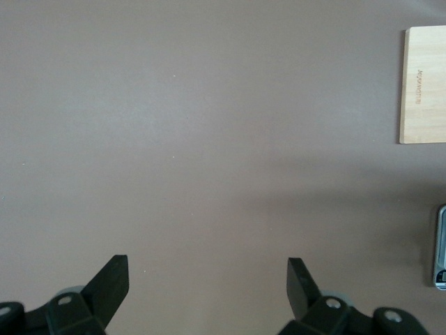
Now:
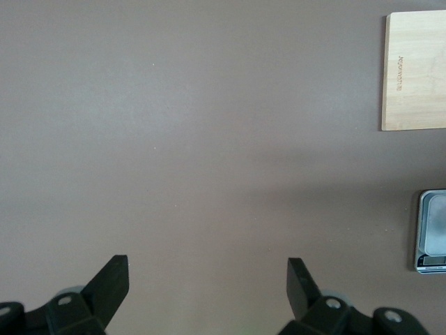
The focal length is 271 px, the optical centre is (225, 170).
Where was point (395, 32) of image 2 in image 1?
[414, 46]
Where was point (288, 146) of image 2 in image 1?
[305, 157]
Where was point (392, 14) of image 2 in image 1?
[411, 28]
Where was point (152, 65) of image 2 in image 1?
[173, 77]
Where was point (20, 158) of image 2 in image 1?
[44, 164]
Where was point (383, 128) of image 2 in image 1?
[401, 141]
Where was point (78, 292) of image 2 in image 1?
on the gripper
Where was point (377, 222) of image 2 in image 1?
[394, 235]
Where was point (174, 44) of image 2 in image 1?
[195, 56]
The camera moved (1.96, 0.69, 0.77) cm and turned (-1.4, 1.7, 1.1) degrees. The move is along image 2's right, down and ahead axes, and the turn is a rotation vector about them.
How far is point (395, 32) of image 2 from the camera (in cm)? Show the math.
Same point in image 1: (414, 46)
Lens distortion: small
Without the rotation = (414, 46) rotated by (1.4, -1.7, -1.1) degrees = (402, 37)
Shift in x = 402 - 395 = 7 px, too small to triangulate
Estimated depth ≈ 56.7 cm
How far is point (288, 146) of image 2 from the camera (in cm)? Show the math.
Same point in image 1: (305, 157)
Lens distortion: small
Without the rotation = (305, 157) rotated by (1.4, -1.7, -1.1) degrees = (296, 149)
Shift in x = 296 - 288 = 8 px, too small to triangulate
Estimated depth ≈ 60.3 cm
